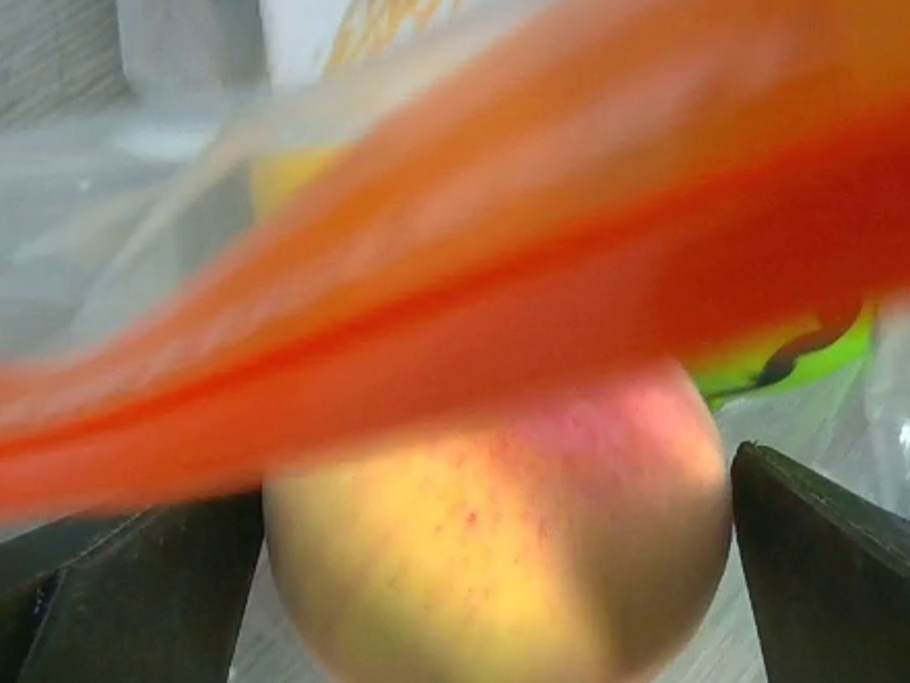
**Can you tell how far the yellow fruit is from the camera in metres? Leave out the unit.**
0.114

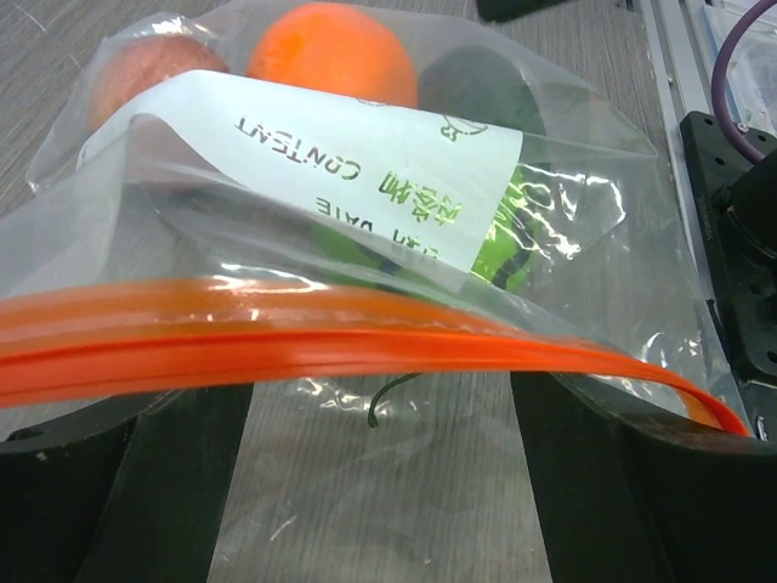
**Can you tell how far the peach-brown fruit near (152, 60) is from the camera in metres? Leave out the unit.**
0.197

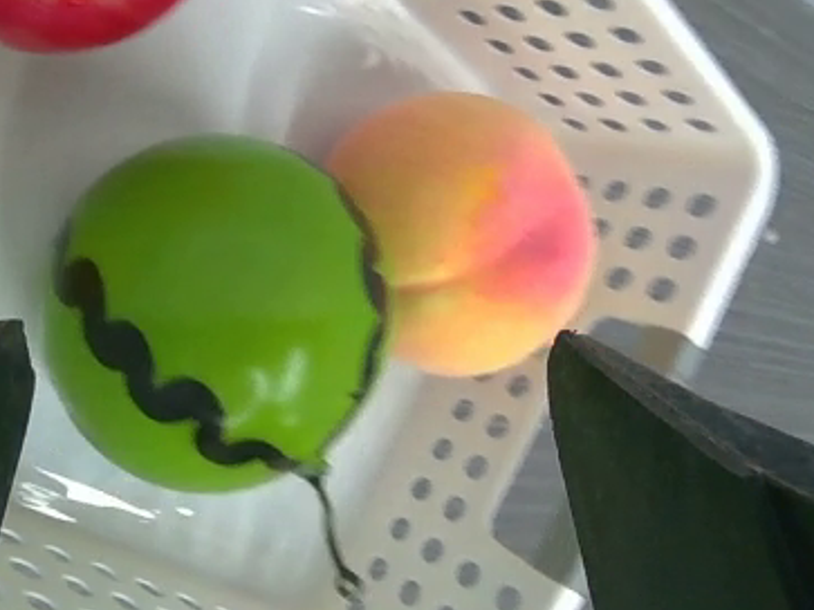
**Can you tell how far the peach-brown fruit is from the camera in metres? Leave out the unit.**
0.219

